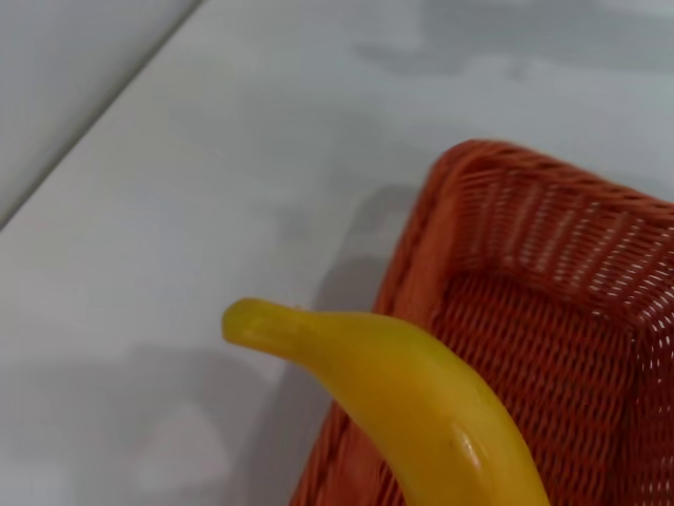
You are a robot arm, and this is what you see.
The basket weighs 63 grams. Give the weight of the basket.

63 grams

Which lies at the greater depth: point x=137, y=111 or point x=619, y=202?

point x=137, y=111

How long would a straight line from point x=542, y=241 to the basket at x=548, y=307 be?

approx. 5.3 centimeters

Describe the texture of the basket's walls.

woven, wicker-like

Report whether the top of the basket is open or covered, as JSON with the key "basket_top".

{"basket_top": "open"}

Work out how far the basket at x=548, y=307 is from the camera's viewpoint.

approx. 45.6 centimeters

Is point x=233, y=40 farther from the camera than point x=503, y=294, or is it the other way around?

point x=233, y=40

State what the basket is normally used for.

holding or carrying items

